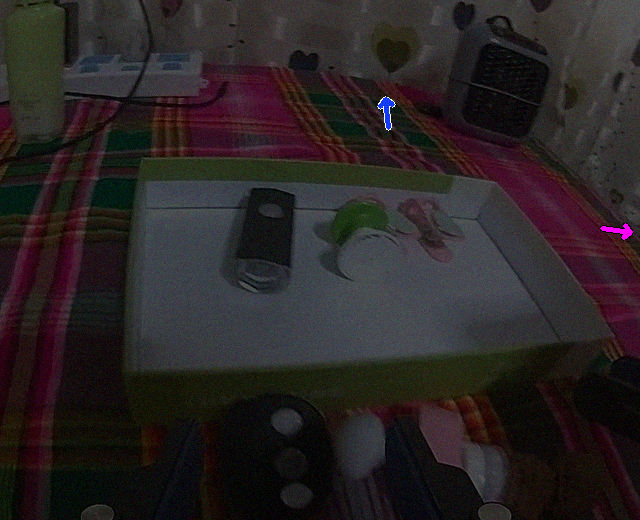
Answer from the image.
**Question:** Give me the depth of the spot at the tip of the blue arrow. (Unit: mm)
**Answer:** 517 mm

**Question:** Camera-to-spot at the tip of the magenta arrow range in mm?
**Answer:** 418 mm

